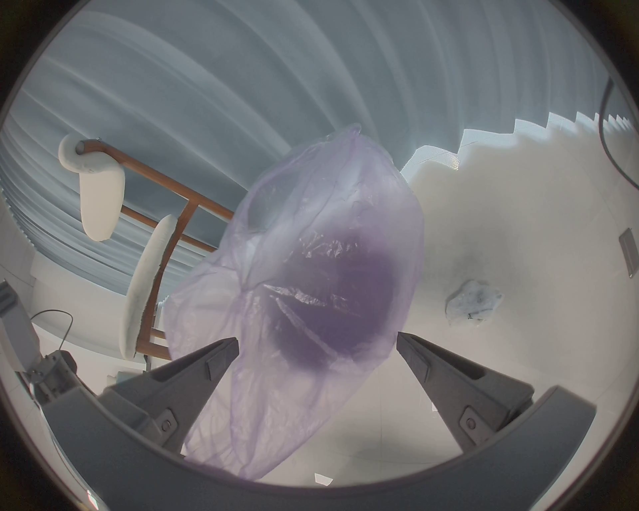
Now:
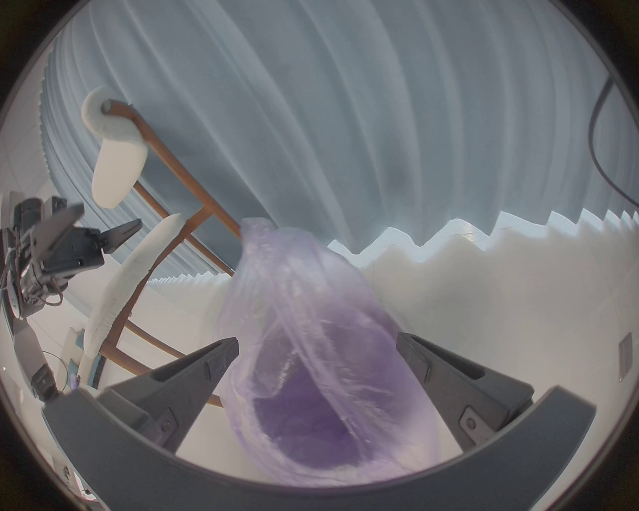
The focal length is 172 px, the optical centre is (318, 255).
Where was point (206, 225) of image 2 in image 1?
[196, 218]
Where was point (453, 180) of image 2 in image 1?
[405, 109]
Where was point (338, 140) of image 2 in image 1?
[287, 104]
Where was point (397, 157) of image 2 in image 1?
[344, 103]
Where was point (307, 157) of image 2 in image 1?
[264, 128]
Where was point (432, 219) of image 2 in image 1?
[396, 150]
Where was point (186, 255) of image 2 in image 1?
[185, 257]
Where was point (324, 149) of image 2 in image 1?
[277, 116]
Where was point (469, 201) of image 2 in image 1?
[428, 125]
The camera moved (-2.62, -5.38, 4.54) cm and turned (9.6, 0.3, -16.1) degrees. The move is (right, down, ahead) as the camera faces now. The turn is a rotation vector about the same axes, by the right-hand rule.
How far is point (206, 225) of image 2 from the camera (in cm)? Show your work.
Same point in image 1: (196, 218)
Lens distortion: too large to triangulate
Estimated depth ≈ 55.9 cm
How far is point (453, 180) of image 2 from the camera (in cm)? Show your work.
Same point in image 1: (405, 109)
Lens distortion: too large to triangulate
Estimated depth ≈ 35.1 cm
